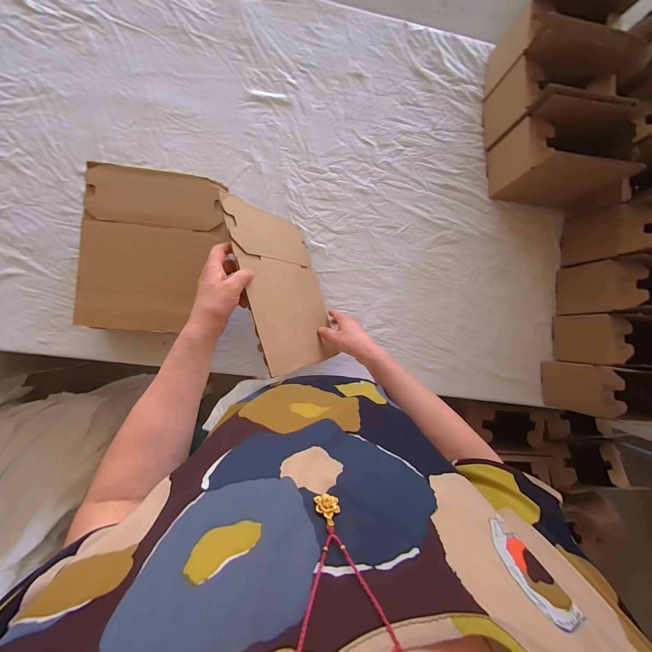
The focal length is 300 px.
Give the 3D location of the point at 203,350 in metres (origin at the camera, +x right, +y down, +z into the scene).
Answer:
(-0.155, 0.031, 0.385)

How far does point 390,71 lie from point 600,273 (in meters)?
0.642

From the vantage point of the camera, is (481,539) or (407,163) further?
(407,163)

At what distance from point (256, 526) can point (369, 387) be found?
254 millimetres

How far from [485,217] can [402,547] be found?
0.739 metres

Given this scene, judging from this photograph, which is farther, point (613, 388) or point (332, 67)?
point (332, 67)

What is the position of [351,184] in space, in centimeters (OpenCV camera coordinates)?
(5.8, -31.6, 67.9)

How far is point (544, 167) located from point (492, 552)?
0.698 meters

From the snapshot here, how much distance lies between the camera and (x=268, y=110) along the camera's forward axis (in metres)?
0.651

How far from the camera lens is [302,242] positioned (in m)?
0.643

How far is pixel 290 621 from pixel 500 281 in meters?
0.755

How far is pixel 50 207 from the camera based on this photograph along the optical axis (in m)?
0.594

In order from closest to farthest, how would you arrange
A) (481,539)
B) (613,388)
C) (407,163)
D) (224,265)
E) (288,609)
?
(288,609) < (481,539) < (224,265) < (613,388) < (407,163)

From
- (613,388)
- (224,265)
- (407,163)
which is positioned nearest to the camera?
(224,265)

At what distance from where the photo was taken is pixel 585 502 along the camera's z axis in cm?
105.6

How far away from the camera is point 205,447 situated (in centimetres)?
28.8

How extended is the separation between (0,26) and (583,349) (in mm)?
1358

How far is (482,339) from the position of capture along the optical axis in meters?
0.714

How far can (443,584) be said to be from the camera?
164 mm

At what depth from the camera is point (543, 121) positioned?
0.581m

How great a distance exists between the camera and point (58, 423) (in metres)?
0.873

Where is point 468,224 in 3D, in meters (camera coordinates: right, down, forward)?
(0.338, -0.239, 0.715)

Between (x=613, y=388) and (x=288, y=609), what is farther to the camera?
(x=613, y=388)
